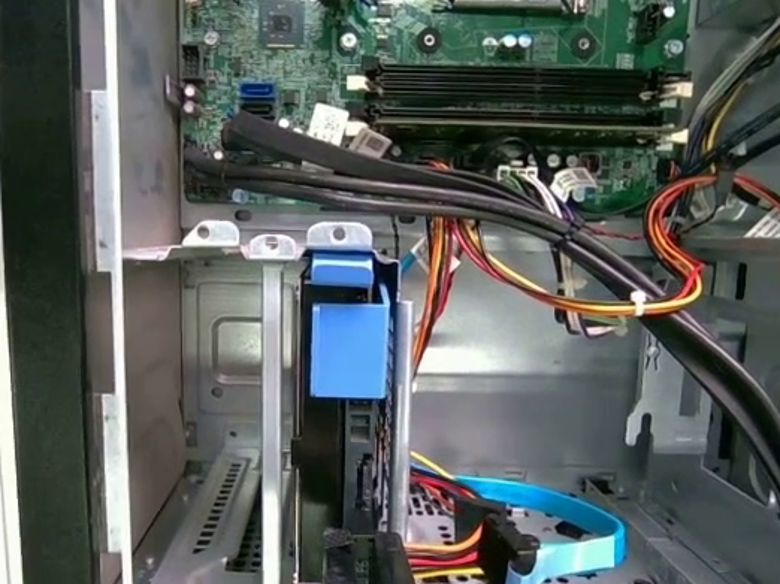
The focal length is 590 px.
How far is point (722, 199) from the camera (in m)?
0.254
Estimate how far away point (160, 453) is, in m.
0.272
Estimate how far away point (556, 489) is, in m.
0.327
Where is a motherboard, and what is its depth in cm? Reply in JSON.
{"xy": [492, 60], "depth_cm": 28.5}
